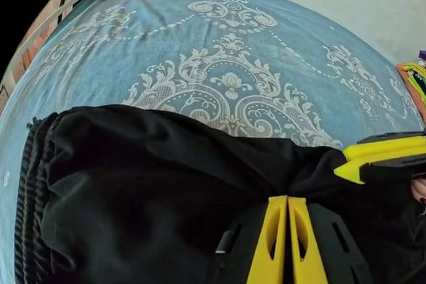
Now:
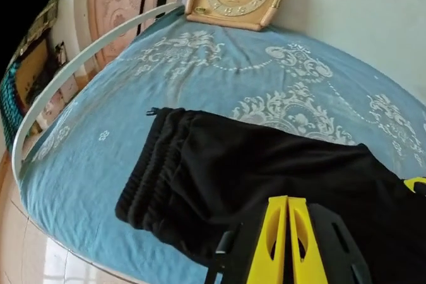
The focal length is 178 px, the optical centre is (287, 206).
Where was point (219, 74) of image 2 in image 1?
[119, 47]
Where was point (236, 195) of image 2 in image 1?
[126, 237]
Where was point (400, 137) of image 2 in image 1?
[367, 94]
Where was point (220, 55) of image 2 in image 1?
[128, 25]
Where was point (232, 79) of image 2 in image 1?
[135, 48]
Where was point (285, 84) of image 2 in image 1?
[209, 38]
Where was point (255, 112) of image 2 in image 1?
[160, 83]
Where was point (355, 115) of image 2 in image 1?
[308, 68]
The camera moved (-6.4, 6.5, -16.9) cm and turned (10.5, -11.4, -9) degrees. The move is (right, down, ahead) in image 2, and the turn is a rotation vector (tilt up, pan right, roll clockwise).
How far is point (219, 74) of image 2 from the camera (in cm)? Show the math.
Match in image 1: (119, 47)
Lens distortion: too large to triangulate
Depth ≈ 54.0 cm
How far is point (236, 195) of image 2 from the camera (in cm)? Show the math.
Match in image 1: (126, 237)
Lens distortion: too large to triangulate
Depth ≈ 36.5 cm
